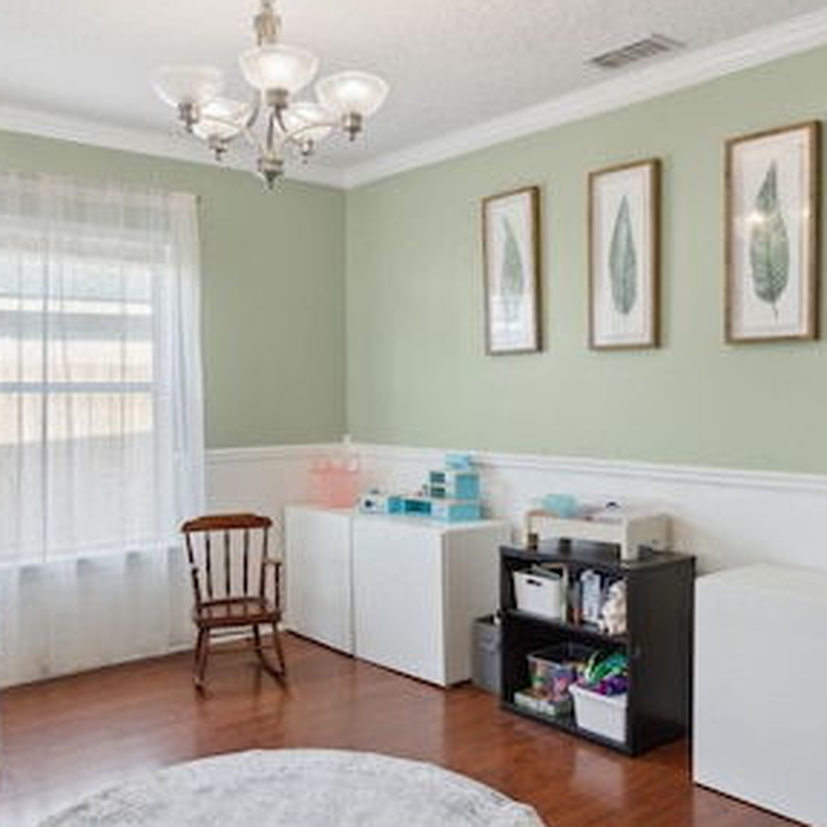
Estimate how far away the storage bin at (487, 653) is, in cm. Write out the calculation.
Edges: (487, 615), (485, 692)
Actual size ≈ 33.9 cm
Size in pixels = √((487 − 485)² + (692 − 615)²) = 77 px
Focal length ≈ 920 px
Distance = focal length × actual size / size in pixels = 920 × 33.9 / 77 = 405.0 cm
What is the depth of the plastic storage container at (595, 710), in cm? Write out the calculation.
Edges: (622, 692), (622, 744)
Actual size ≈ 19.7 cm
Size in pixels = 744 − 692 = 52 px
Distance = focal length × actual size / size in pixels = 920 × 19.7 / 52 = 348.5 cm
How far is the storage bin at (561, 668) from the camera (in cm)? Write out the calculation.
Edges: (527, 655), (595, 655)
Actual size ≈ 27.5 cm
Size in pixels = 595 − 527 = 68 px
Distance = focal length × actual size / size in pixels = 920 × 27.5 / 68 = 372.1 cm
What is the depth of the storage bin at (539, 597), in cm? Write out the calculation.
Edges: (512, 593), (567, 593)
Actual size ≈ 22.1 cm
Size in pixels = 567 − 512 = 55 px
Distance = focal length × actual size / size in pixels = 920 × 22.1 / 55 = 369.7 cm
